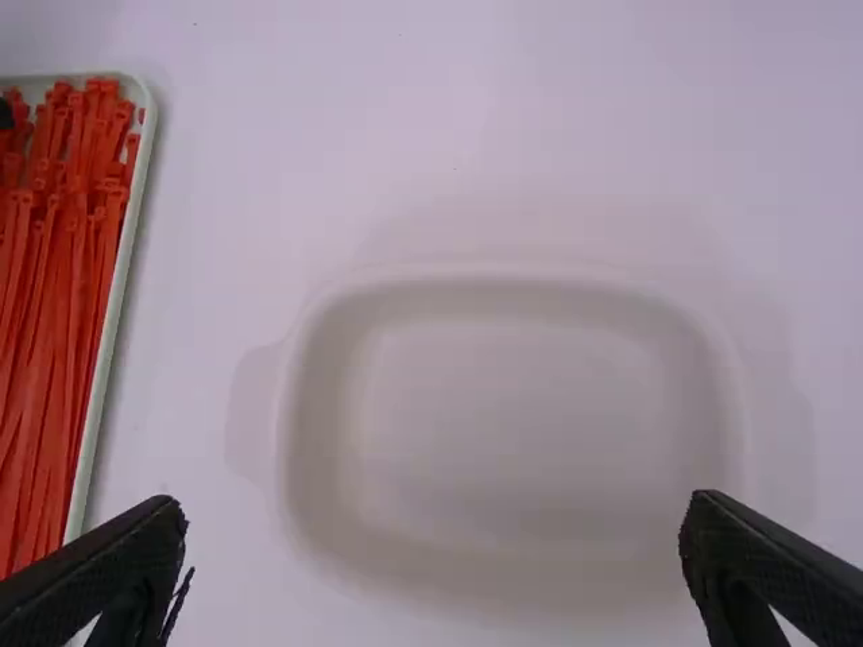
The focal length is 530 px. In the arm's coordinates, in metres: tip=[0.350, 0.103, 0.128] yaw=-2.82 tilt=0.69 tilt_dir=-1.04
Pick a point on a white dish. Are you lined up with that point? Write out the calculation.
White dish: at (504, 432)
Going straight down, the gripper lands at: (496, 477)
Gap right in the picture ≈ 0.005 m
Gap up in the picture ≈ 0.021 m
Picture right, in the arm's axes = (cos(yaw), sin(yaw)) = (cos(-2.82), sin(-2.82)) = (-0.949, -0.316)
Picture up, in the arm's axes = (-sin(yaw), cos(yaw)) = (0.316, -0.949)
Move = gap right · picture right + gap up · picture up = 0.005 · (-0.949, -0.316) + 0.021 · (0.316, -0.949) = (0.002, -0.022) m
Goal = tip + move = (0.350, 0.103) + (0.002, -0.022) = (0.352, 0.081) m
Length of the move = √(0.002² + (-0.022)²) = 0.022 m
Lined up (within 0.02 m)? 0.022 ≥ 0.02, so no
